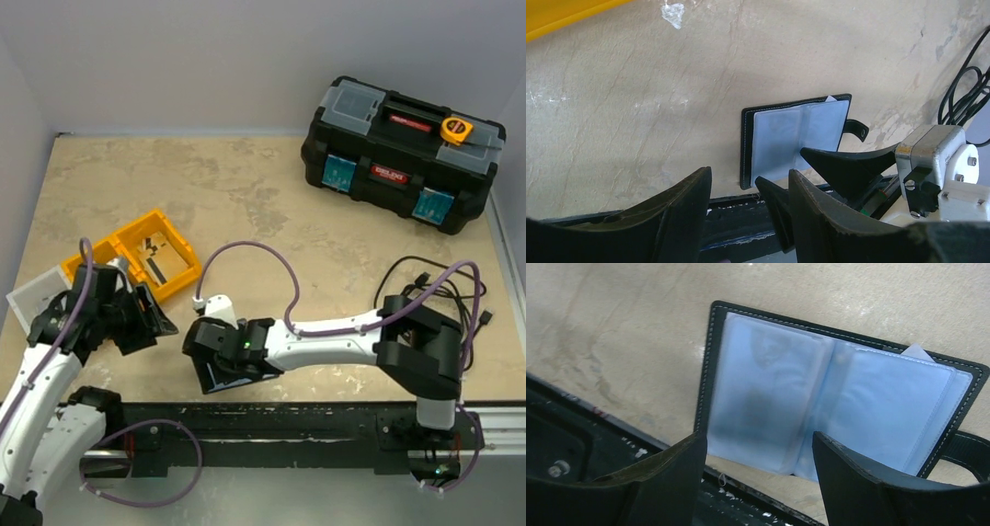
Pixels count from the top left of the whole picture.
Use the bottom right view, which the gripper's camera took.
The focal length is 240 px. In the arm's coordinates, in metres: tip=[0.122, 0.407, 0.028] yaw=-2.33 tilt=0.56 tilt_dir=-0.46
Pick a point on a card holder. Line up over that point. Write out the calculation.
Card holder: pixel (832, 389)
Going straight down, the gripper lands at: (762, 433)
Offset right in the image: about 0.042 m
Offset up in the image: about 0.033 m
Image right, in the arm's axes = (cos(yaw), sin(yaw)) = (cos(-2.33), sin(-2.33)) = (-0.688, -0.725)
Image up, in the arm's axes = (-sin(yaw), cos(yaw)) = (0.725, -0.688)
Move = offset right * image right + offset up * image up = 0.042 * (-0.688, -0.725) + 0.033 * (0.725, -0.688) = (-0.005, -0.053) m
Target = tip + move = (0.122, 0.407) + (-0.005, -0.053) = (0.117, 0.354) m
Length of the move = sqrt((-0.005)^2 + (-0.053)^2) = 0.053 m
Already lined up (within 0.02 m)? 0.053 >= 0.02, so no
